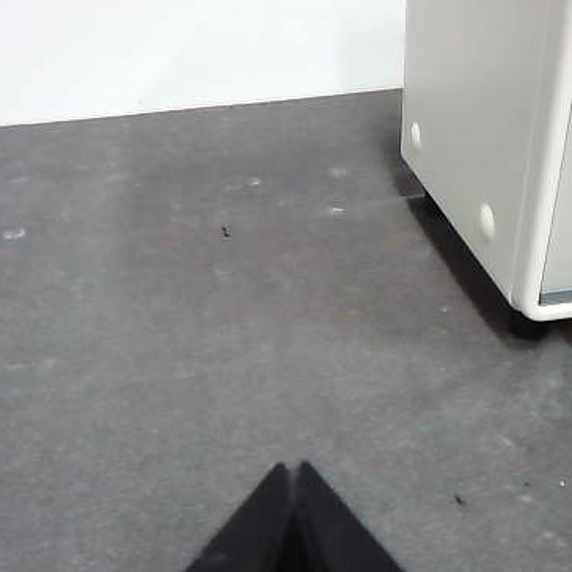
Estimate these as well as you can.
The lateral correction needed for the oven at (535, 121) is to the right.
Measured from the camera, the oven at (535, 121) is 11in away.
In the gripper's camera frame, the direction toward the oven at (535, 121) is up.
